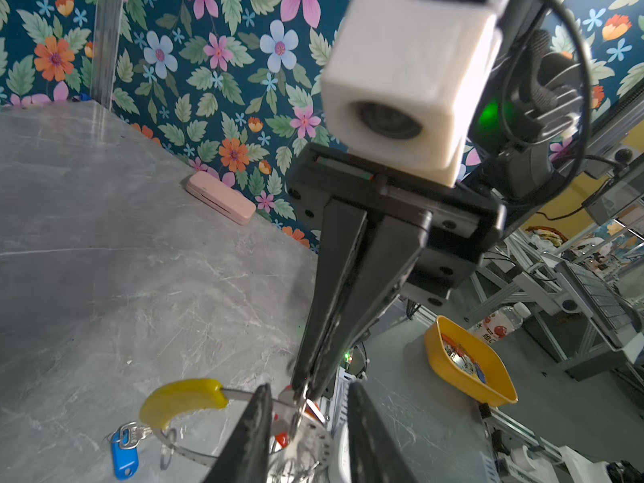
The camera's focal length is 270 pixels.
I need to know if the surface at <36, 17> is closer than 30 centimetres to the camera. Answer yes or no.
no
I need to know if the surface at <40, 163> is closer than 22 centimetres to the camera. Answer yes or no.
no
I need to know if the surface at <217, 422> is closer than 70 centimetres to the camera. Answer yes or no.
yes
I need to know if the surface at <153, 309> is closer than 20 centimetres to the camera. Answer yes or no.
no
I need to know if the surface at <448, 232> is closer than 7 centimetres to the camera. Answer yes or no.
no
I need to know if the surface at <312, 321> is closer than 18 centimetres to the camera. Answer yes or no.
yes
